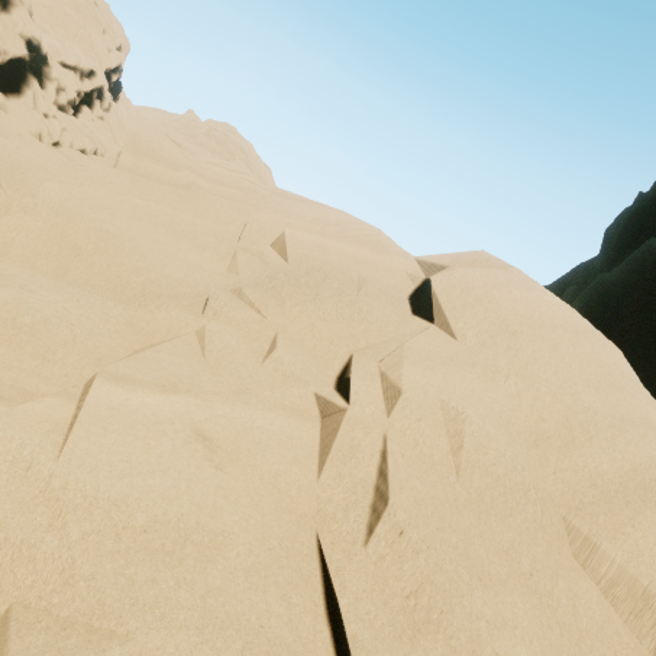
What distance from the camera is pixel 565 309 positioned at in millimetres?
3957

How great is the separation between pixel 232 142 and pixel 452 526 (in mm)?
69922

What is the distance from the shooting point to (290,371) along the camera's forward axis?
323 centimetres

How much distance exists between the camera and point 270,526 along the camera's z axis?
2.32m

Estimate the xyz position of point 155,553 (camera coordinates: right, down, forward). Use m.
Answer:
(-0.70, 0.89, 1.93)

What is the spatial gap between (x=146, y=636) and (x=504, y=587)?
1.69 meters

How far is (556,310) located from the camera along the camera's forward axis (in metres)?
3.86

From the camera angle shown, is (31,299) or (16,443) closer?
(16,443)

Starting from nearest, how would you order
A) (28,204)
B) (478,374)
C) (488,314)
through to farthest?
(478,374), (488,314), (28,204)

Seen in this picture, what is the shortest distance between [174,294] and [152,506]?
2041 millimetres

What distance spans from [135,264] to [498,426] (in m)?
3.01

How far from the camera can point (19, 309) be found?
110 inches

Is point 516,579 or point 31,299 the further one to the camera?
point 31,299

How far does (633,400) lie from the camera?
11.3 feet

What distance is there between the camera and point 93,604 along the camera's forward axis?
5.68 ft

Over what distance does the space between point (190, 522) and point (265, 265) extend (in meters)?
2.37

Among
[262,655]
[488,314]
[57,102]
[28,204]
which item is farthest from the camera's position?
[57,102]

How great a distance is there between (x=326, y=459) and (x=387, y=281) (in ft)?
6.84

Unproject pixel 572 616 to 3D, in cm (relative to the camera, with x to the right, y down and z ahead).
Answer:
(128, 150, 269)

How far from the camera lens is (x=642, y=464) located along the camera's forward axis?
3106 millimetres

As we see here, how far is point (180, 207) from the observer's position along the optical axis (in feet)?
15.9

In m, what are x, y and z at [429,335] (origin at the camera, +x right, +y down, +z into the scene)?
(0.75, 0.03, 3.53)

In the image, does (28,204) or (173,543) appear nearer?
(173,543)
